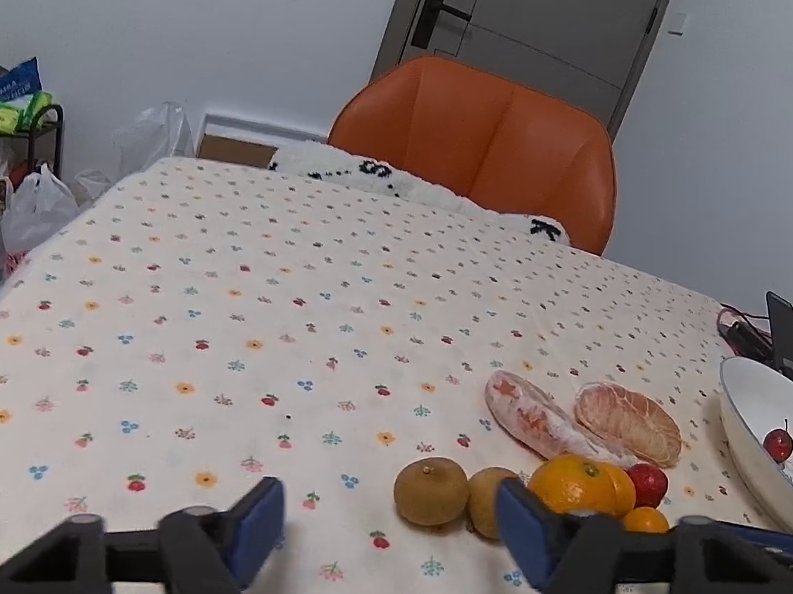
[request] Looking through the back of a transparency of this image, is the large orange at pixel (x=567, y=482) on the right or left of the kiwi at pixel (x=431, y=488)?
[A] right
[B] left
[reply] [B]
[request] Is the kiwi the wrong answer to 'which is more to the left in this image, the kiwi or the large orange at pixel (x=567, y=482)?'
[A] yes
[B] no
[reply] [B]
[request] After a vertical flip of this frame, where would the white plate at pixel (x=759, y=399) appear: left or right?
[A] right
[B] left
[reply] [A]
